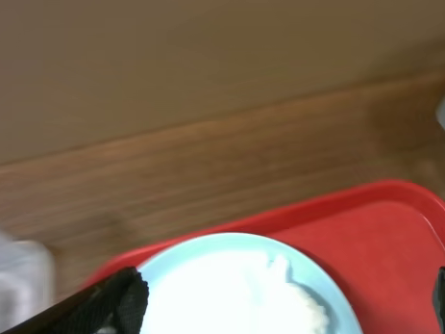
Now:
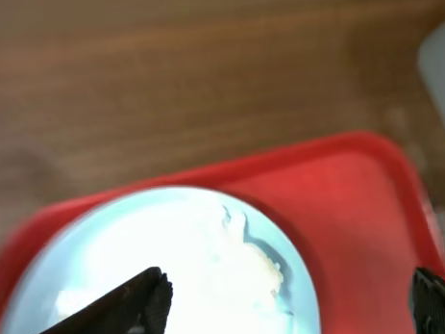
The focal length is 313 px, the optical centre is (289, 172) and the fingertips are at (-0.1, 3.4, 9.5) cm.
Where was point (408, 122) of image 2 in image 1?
[439, 172]
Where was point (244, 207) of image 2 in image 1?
[287, 250]
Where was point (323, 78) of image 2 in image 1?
[352, 142]
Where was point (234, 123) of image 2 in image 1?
[277, 183]
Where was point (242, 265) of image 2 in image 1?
[286, 306]
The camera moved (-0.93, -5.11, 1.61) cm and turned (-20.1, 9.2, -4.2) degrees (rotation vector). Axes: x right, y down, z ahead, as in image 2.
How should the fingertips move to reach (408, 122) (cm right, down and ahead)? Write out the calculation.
In image 1: (439, 172)
Lens distortion: small
Corrected for the turn = (439, 172) rotated by (20.1, -9.2, 4.2) degrees = (391, 70)
Disparity in y = 70 - 122 = -52 px
Pixels from centre = 70 - 172 = -102 px
Depth = (focal length * move down - pixels from centre * move ahead) / disparity = (313 * (-5.11) - (-102) * 1.61) / (-52) = (-1599.43 - (-164.22)) / (-52) = -1435.21 / (-52) = 27.6 cm
Right of the camera = (x - centre x) * depth / focal length = (408 - 289) * 27.6 / 313 = 10.5 cm
Down from the camera = (y - centre y) * depth / focal length = (122 - 172) * 27.6 / 313 = -4.4 cm
From the fingertips = (right, down, depth) - fingertips = (10.5, -4.4, 27.6) - (-0.1, 3.4, 9.5) = (10.6, -7.8, 18.1) cm
Between the fingers? no
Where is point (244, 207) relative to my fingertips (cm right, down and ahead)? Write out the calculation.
In image 1: (287, 250)
Lens distortion: small
Corrected for the turn = (287, 250) rotated by (20.1, -9.2, 4.2) degrees = (235, 136)
Disparity in y = 136 - 207 = -71 px
Pixels from centre = 136 - 172 = -36 px
Depth = (focal length * move down - pixels from centre * move ahead) / disparity = (313 * (-5.11) - (-36) * 1.61) / (-71) = (-1599.43 - (-57.96)) / (-71) = -1541.47 / (-71) = 21.7 cm
Right of the camera = (x - centre x) * depth / focal length = (244 - 289) * 21.7 / 313 = -3.1 cm
Down from the camera = (y - centre y) * depth / focal length = (207 - 172) * 21.7 / 313 = 2.4 cm
From the fingertips = (right, down, depth) - fingertips = (-3.1, 2.4, 21.7) - (-0.1, 3.4, 9.5) = (-3.0, -1.0, 12.2) cm
Between the fingers? no
